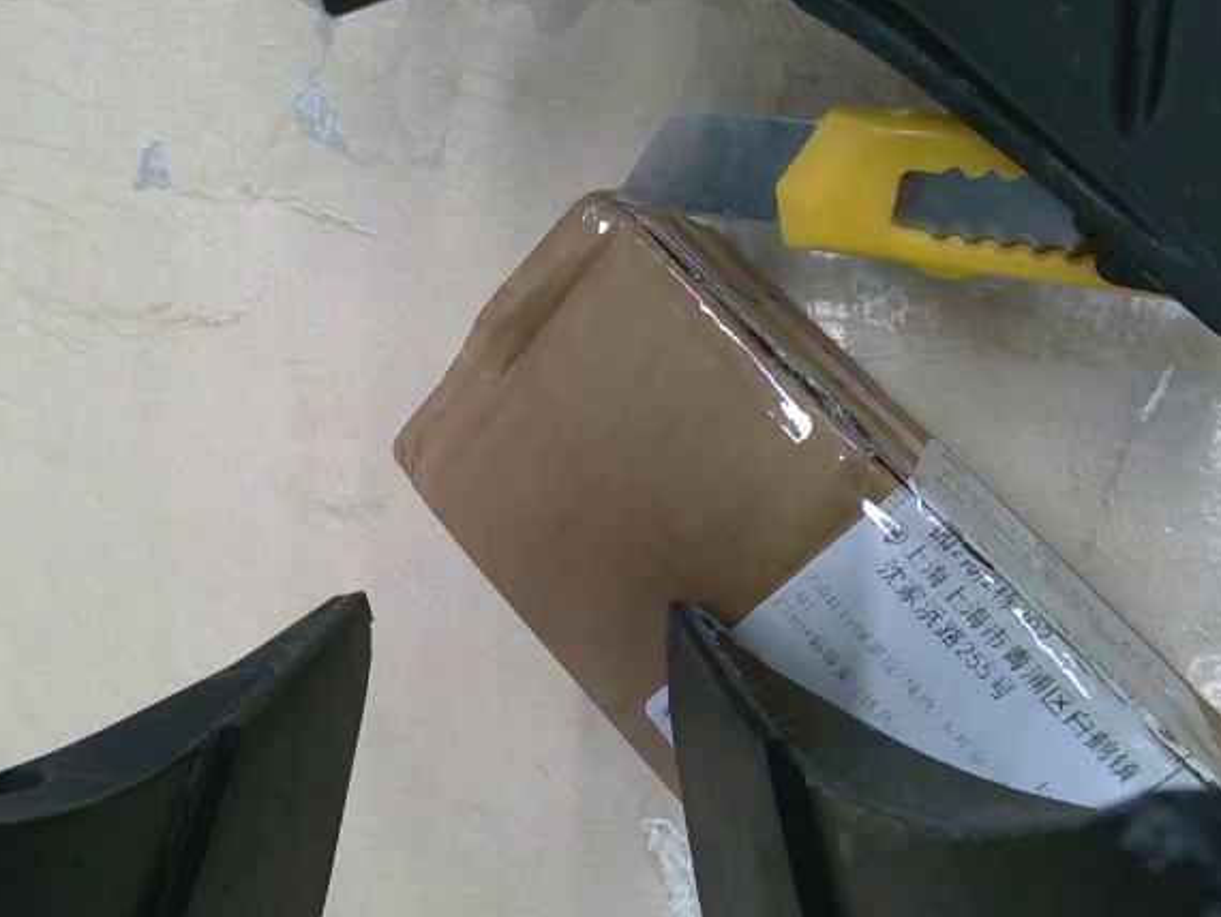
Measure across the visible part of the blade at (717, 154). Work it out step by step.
True size: about 1.7 cm
Endpoints: (708, 216), (723, 114)
Size in pixels = sqrt((723 - 708)^2 + (216 - 114)^2) = 103 px
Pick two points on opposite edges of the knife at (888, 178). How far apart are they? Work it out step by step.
True size: about 2.1 cm
Endpoints: (873, 256), (901, 113)
Size in pixels = sqrt((901 - 873)^2 + (256 - 113)^2) = 146 px
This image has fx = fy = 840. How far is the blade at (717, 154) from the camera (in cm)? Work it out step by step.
Depth = focal length * true size / size in pixels = 840 * 1.7 / 103 = 13.9 cm
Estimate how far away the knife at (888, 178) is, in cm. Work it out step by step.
Depth = focal length * true size / size in pixels = 840 * 2.1 / 146 = 12.1 cm
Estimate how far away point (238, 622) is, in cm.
29.0
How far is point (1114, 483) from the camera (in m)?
0.185
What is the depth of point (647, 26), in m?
0.214
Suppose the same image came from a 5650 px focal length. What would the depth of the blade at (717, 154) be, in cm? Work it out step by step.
Depth = focal length * true size / size in pixels = 5650 * 1.7 / 103 = 93.3 cm
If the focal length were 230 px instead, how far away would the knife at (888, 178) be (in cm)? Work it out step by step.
Depth = focal length * true size / size in pixels = 230 * 2.1 / 146 = 3.3 cm
